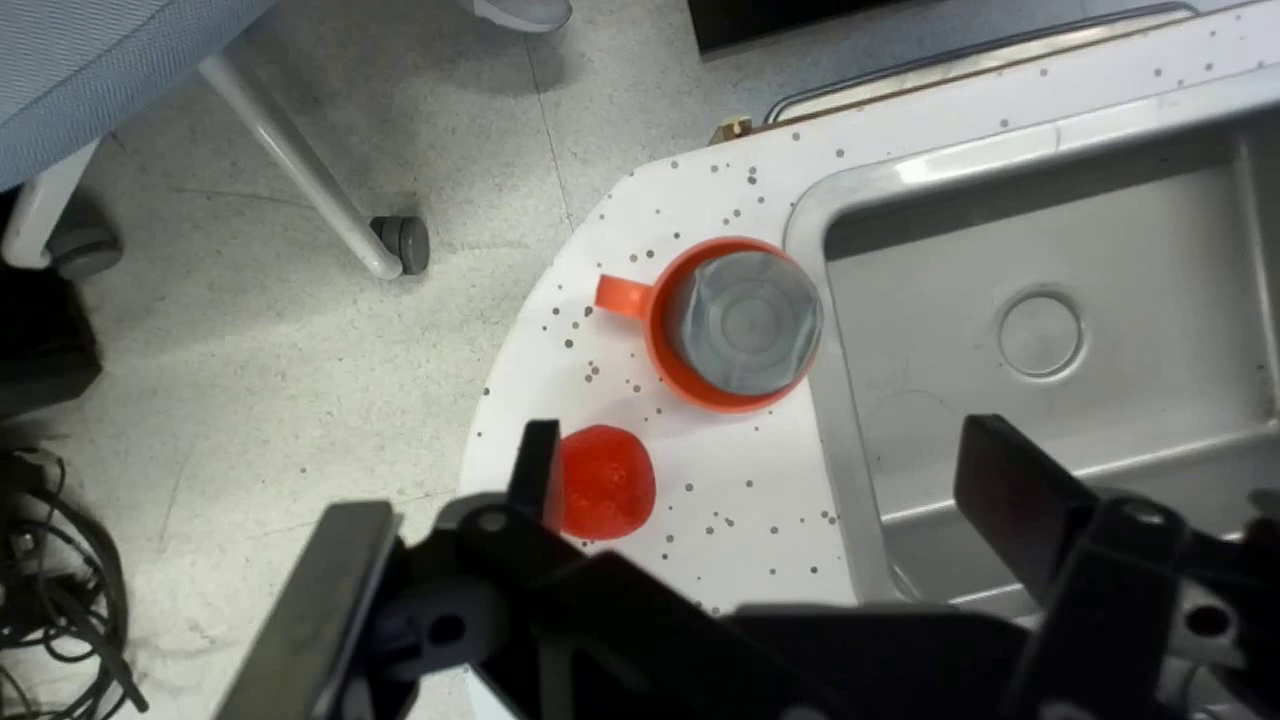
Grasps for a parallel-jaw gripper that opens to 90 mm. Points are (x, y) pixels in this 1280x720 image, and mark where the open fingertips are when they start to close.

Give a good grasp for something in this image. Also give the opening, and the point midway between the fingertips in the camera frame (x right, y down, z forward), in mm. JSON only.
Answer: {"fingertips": [[670, 426], [755, 204]], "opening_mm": 80, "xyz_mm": [25, -14, 247]}

